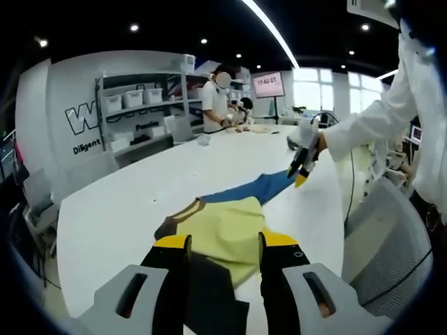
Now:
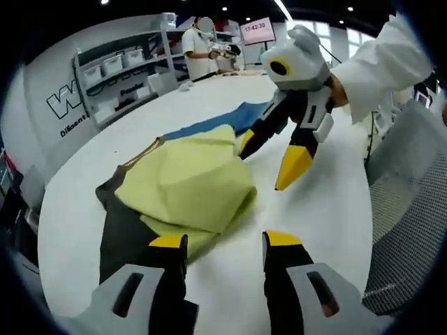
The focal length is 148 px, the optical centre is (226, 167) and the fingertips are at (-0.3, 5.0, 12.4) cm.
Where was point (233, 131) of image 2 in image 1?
[259, 202]
